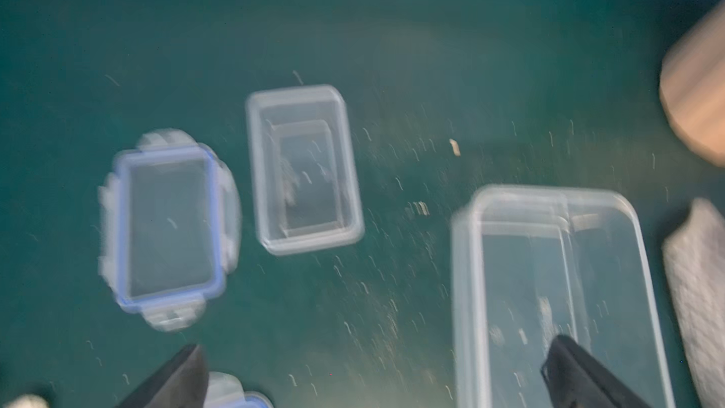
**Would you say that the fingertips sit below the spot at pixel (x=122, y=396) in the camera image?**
no

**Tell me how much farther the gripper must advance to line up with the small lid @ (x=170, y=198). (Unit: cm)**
20.8 centimeters

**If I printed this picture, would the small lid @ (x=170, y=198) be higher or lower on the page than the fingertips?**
higher

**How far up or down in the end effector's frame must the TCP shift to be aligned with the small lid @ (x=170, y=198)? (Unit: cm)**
9.0 centimeters down

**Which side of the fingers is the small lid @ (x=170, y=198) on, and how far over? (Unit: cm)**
19.3 centimeters to the left

